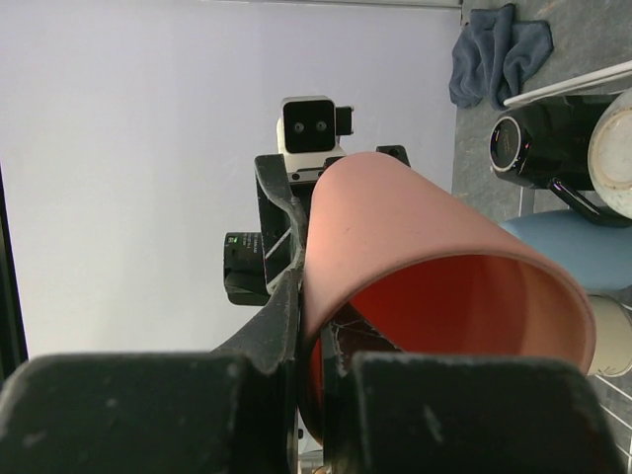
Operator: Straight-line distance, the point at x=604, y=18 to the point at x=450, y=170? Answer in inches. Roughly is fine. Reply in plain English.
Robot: In the real scene, the point at x=604, y=18 and the point at x=450, y=170 are separated by 18 in, point to point.
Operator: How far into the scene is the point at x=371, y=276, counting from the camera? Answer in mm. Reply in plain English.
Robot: The range from the camera to the point at x=371, y=276 is 92 mm.
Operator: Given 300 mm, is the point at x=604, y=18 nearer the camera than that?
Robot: No
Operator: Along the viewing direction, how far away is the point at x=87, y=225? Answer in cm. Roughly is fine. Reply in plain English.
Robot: The range from the camera to the point at x=87, y=225 is 82 cm.
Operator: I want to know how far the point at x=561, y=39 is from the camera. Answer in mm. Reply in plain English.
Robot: The point at x=561, y=39 sits 474 mm from the camera.
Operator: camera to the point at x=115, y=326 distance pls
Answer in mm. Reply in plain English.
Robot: From the viewpoint of this photo, the point at x=115, y=326 is 865 mm away.
